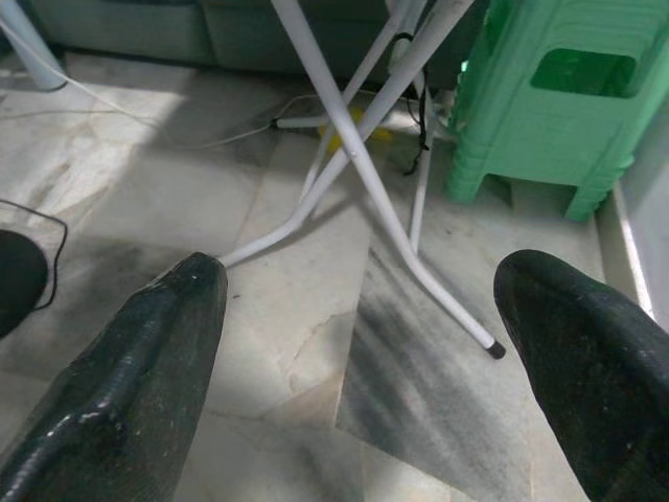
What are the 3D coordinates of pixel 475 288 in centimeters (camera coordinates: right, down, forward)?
(29.3, 8.9, 87.2)

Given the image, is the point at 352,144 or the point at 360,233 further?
the point at 360,233

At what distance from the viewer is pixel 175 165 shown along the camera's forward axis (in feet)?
3.56

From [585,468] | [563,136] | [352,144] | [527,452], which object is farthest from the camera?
[563,136]

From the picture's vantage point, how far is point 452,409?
734mm

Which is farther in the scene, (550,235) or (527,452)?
(550,235)

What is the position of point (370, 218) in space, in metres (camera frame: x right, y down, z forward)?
(0.087, -0.062, 0.981)

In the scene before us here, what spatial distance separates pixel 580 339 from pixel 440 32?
0.48 meters

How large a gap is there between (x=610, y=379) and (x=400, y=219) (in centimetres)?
92.7

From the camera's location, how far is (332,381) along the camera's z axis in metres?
0.76

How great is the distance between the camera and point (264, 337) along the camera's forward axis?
2.659 ft

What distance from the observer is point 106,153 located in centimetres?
111.5

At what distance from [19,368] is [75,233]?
30.4 cm

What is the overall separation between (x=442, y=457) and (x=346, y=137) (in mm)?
531

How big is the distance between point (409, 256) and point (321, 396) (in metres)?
0.29

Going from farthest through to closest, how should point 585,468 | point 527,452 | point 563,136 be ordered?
point 563,136, point 527,452, point 585,468

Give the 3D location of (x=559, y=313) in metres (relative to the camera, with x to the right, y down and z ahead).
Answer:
(0.041, 0.012, 0.075)

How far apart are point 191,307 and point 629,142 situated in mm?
980

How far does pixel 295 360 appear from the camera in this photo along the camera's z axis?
2.577 feet

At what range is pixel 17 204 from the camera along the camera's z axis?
3.295ft

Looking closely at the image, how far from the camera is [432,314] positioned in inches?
32.97

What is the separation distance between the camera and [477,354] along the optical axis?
0.79 meters
